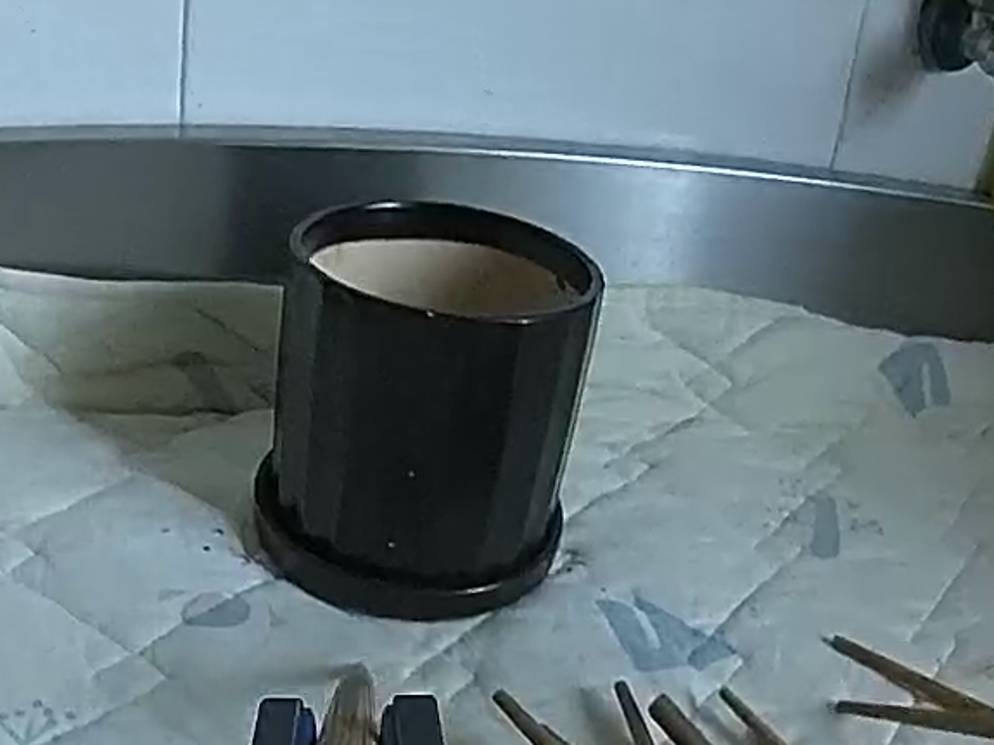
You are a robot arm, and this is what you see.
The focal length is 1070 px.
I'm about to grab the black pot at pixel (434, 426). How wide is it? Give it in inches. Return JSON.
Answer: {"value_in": 3.9}
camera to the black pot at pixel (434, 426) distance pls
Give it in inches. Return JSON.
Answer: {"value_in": 12.8}
